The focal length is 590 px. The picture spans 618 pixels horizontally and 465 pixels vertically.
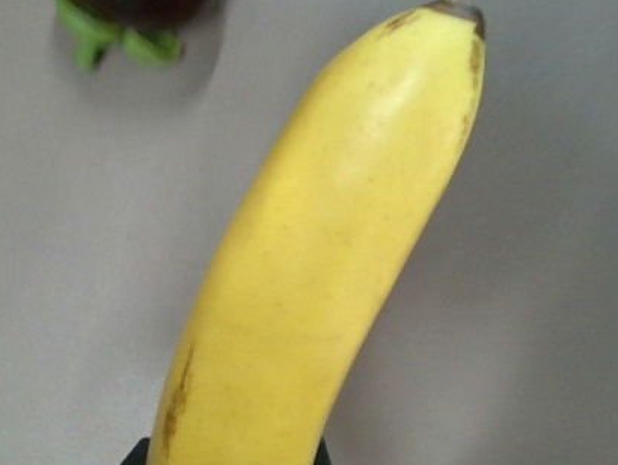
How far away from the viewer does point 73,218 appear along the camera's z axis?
22.4 centimetres

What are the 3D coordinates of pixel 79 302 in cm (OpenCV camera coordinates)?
(-9.2, 2.8, 22.5)

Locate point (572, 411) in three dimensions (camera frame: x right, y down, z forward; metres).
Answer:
(0.102, 0.070, 0.230)

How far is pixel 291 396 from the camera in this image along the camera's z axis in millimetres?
117

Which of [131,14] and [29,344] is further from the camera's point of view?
[29,344]

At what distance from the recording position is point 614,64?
22.7 centimetres

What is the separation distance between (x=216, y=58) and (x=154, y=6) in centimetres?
4.3

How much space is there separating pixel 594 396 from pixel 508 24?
0.14 m

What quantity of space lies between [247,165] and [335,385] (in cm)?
12.1

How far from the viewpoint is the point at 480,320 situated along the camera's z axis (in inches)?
8.99

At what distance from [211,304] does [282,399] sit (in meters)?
0.02

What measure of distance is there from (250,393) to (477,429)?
144 mm

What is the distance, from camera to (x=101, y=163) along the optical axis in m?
0.22

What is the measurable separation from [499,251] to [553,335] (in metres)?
0.04

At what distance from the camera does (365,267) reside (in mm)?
117

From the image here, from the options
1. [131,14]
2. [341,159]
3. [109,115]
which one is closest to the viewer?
[341,159]

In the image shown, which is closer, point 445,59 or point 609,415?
point 445,59

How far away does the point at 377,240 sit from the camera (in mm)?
117

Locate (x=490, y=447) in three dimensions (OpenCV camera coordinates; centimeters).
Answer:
(7.1, 8.4, 23.0)

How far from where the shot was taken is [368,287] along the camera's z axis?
0.12 m

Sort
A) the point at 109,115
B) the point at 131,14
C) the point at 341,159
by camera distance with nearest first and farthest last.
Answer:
the point at 341,159 < the point at 131,14 < the point at 109,115

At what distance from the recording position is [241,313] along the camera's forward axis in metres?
0.12

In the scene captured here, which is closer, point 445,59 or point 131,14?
point 445,59
